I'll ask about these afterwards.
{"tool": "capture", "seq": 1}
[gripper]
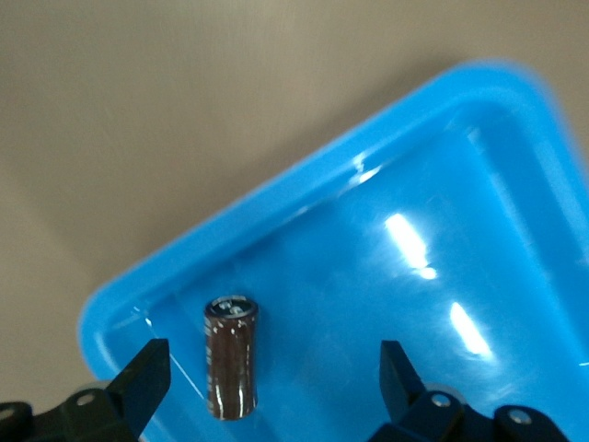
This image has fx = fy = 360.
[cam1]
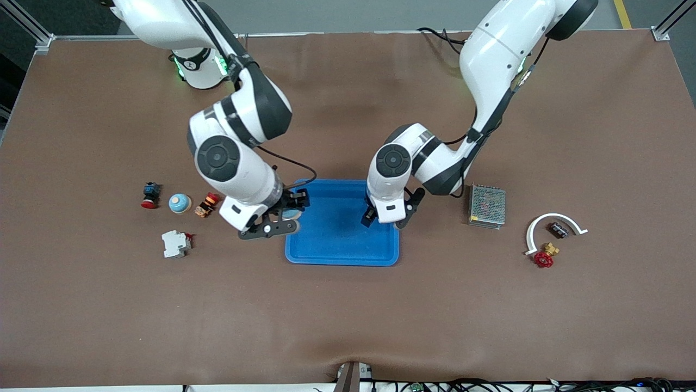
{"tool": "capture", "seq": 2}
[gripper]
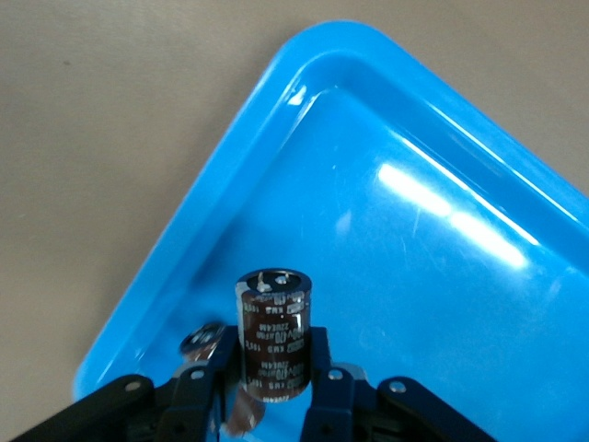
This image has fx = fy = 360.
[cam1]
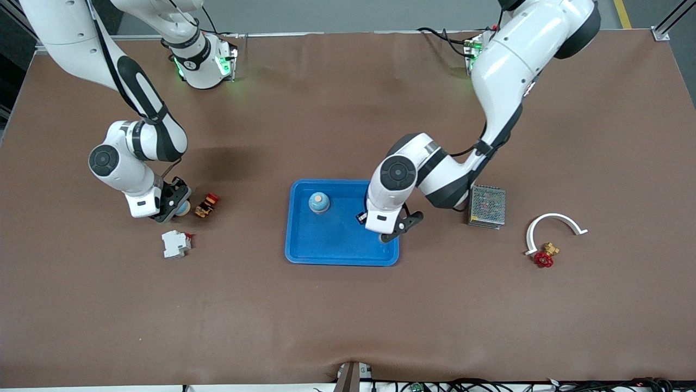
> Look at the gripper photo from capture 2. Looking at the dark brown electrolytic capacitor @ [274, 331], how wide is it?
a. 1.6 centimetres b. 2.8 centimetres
b. 2.8 centimetres
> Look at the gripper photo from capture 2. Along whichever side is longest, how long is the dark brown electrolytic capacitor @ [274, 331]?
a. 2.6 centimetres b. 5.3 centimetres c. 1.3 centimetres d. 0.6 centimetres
b. 5.3 centimetres
